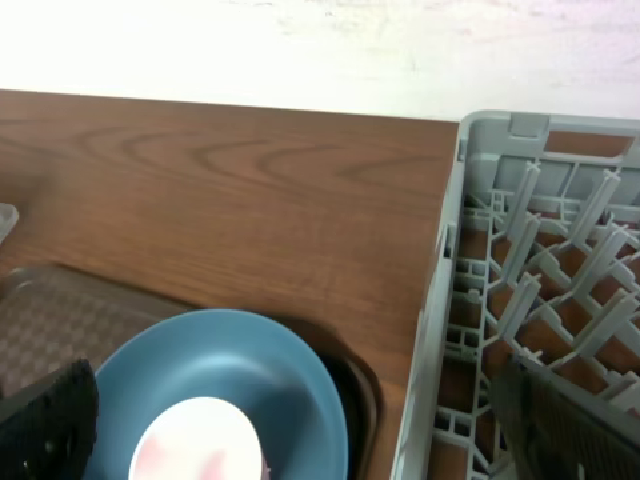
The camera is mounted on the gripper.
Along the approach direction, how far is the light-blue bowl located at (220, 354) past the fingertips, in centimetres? 20.9 cm in the pointing direction.
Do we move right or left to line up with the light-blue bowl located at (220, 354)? Looks like left.
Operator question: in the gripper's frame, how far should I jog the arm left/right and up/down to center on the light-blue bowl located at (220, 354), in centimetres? You'd move 5.7 cm to the left and 16.1 cm down.
